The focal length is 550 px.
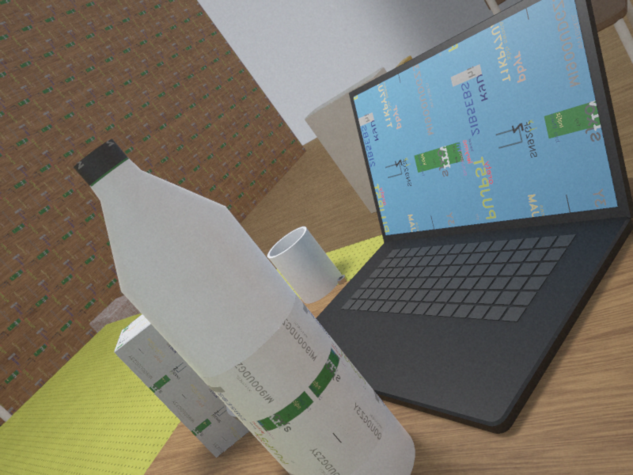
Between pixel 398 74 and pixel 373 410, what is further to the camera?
pixel 398 74

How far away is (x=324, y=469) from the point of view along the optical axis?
14.92 inches

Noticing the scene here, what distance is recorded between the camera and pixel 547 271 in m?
0.477

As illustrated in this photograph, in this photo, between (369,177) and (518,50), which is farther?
(369,177)

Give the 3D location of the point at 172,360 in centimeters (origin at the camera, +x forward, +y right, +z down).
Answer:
(56.4, -14.7, 12.6)

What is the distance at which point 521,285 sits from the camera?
484 mm

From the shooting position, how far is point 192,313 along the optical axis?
33.8cm

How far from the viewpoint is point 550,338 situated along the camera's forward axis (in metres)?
0.410

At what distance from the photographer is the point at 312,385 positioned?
14.40 inches

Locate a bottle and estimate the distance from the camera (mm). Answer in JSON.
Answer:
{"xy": [241, 325], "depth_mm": 345}

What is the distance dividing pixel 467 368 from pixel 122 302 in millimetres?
1820

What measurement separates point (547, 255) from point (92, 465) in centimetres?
68.8

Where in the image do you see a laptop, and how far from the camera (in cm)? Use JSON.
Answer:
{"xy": [484, 213], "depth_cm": 60.3}

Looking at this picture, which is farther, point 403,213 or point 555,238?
point 403,213

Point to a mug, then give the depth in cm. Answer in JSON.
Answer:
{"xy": [305, 265], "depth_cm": 75.7}

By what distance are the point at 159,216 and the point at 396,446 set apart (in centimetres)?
23.5

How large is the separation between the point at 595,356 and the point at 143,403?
0.701 meters

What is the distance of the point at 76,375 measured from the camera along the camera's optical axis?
4.311ft

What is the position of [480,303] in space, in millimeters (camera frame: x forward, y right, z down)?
(501, 149, 60)

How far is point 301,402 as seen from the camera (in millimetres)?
363
